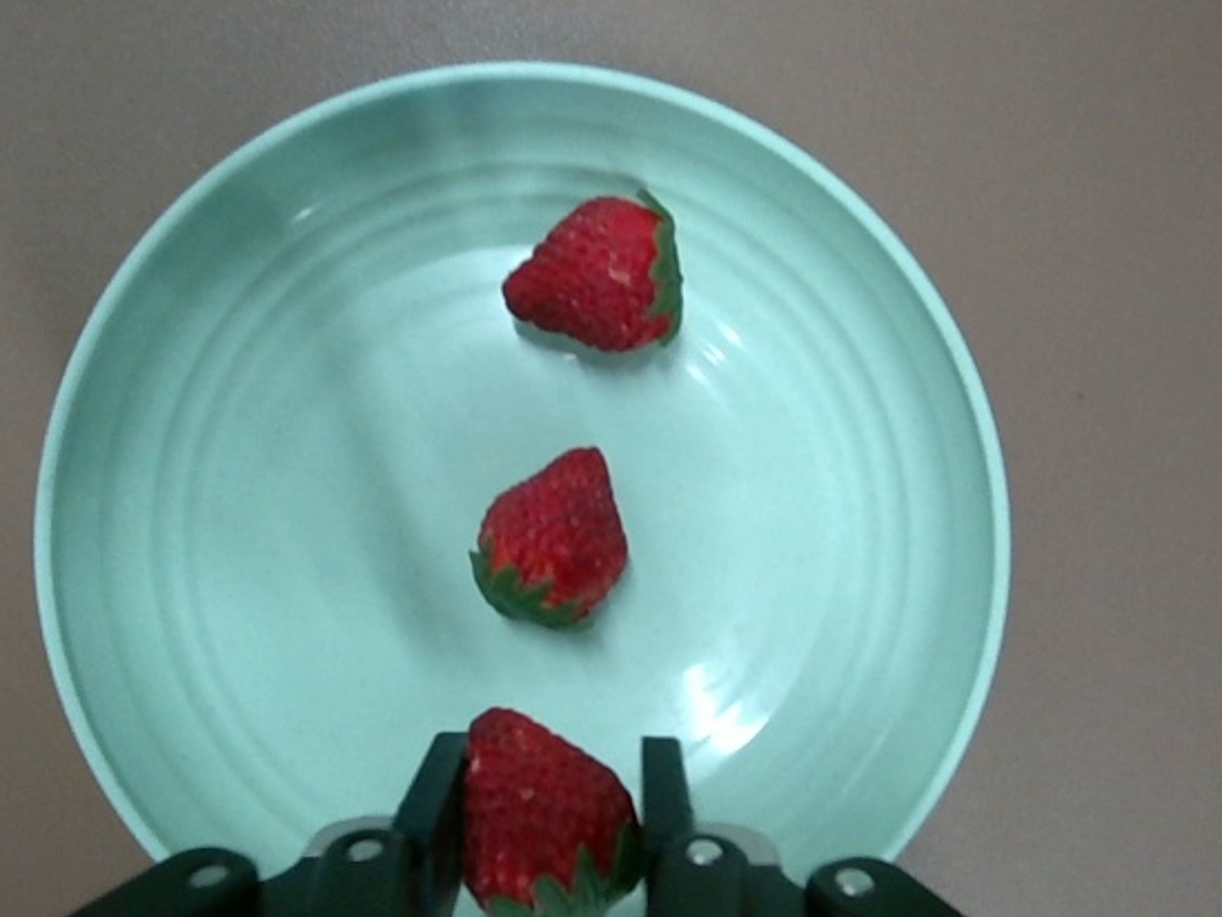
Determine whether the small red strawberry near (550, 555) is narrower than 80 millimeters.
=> Yes.
